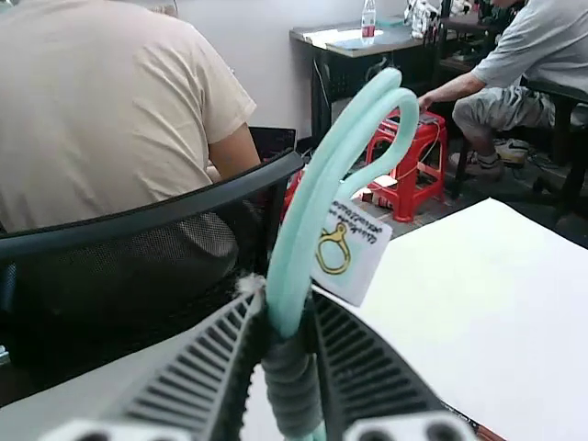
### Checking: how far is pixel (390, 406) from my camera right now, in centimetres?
By my estimate, pixel (390, 406) is 8 centimetres from the camera.

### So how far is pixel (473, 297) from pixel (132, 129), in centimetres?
The estimated distance from pixel (132, 129) to pixel (473, 297) is 53 centimetres.

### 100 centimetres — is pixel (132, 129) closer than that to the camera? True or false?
True

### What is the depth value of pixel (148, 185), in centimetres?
Looking through the camera, pixel (148, 185) is about 64 centimetres away.

